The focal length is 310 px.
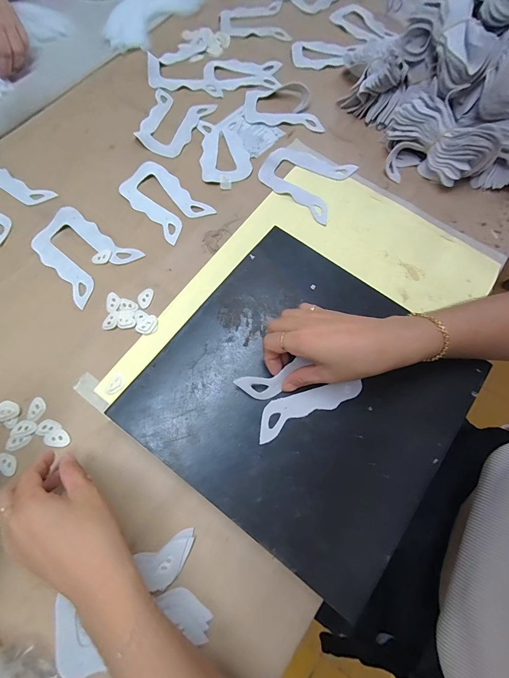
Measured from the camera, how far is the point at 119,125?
469mm

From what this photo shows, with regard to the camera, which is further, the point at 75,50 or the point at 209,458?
the point at 75,50

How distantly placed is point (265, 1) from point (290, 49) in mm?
155

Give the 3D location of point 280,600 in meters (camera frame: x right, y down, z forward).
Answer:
(0.024, 0.247, 0.295)

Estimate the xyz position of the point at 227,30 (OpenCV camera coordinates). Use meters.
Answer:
(-0.046, -0.534, 0.542)

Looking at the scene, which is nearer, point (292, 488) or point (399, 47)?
point (292, 488)

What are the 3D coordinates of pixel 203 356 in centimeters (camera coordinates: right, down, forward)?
(-5.7, 2.0, 34.6)

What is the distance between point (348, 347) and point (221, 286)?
17.2 cm

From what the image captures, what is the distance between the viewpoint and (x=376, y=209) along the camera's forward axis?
0.443 metres

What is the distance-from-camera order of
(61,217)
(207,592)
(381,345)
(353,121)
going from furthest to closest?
(353,121) > (61,217) > (207,592) > (381,345)

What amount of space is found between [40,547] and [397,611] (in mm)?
383

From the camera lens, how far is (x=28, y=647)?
273 mm

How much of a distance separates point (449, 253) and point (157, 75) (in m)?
0.528

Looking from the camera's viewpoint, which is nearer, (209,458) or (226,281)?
(209,458)

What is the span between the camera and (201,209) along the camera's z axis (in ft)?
1.404

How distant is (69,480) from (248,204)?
38.3cm

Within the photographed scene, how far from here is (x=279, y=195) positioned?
44.1 cm

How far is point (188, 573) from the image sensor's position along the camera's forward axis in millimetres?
302

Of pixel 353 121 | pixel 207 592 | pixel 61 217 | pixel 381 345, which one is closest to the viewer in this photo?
pixel 381 345

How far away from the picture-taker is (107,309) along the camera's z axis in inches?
14.97

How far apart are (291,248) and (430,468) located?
290 mm

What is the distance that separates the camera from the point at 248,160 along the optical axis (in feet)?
1.487

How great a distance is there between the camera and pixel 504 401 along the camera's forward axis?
45.23 inches
